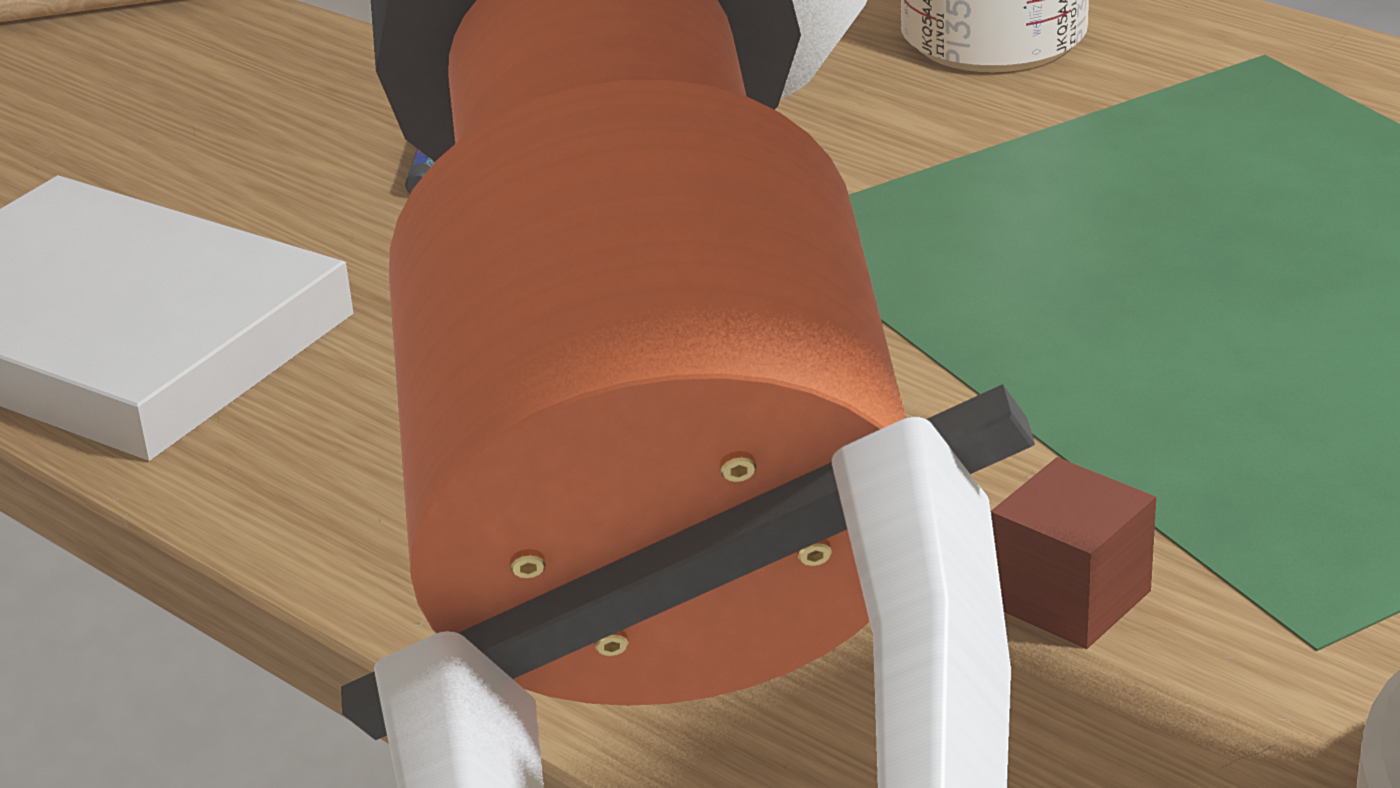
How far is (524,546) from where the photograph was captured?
350 millimetres

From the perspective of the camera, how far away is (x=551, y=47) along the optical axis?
15.54 inches

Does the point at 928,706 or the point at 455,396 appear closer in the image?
the point at 928,706

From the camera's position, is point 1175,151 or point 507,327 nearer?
point 507,327

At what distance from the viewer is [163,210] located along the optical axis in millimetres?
886

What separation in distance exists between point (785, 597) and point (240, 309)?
0.49 m

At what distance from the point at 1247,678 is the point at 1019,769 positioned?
0.239 ft

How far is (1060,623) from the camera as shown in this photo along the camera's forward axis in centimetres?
69.1

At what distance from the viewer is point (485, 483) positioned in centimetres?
33.9

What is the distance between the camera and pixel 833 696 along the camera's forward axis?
67.7cm

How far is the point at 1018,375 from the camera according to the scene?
2.641 ft

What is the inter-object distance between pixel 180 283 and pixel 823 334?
53.4cm

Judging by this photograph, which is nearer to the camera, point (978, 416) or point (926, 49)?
point (978, 416)

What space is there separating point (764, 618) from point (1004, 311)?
482mm

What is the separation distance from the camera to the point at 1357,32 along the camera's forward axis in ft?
3.30

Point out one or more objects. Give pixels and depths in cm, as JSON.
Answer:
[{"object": "box", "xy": [146, 313], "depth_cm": 82.6}]

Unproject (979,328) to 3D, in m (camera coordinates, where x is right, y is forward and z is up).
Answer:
(0.093, 0.830, 0.022)

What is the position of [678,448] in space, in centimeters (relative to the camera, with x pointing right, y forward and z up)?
(-0.3, 33.9, -0.7)
